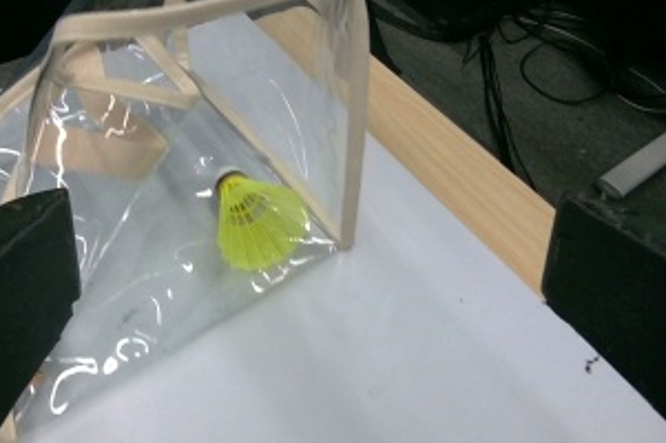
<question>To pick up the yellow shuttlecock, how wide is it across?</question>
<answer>6.8 cm</answer>
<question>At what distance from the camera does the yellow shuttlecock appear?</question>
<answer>33.9 cm</answer>
